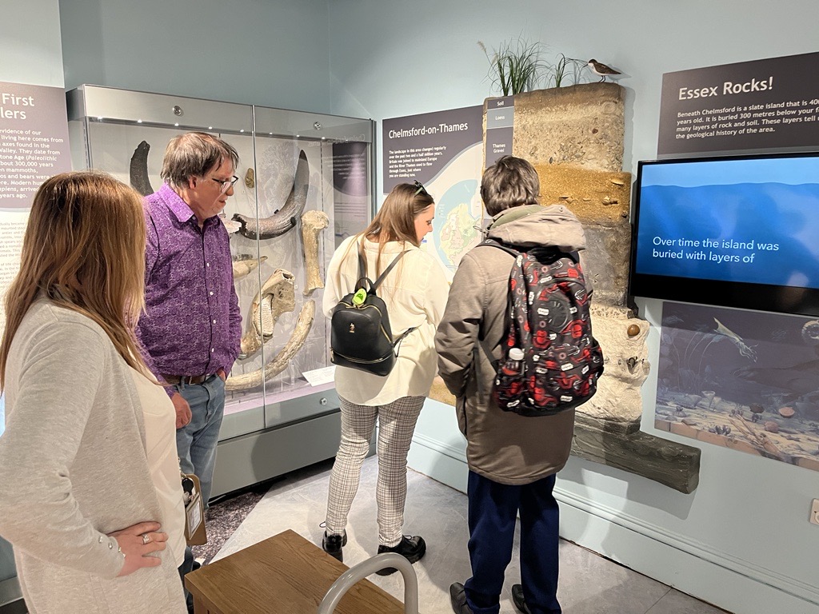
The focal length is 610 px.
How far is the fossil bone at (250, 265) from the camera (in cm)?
313.7
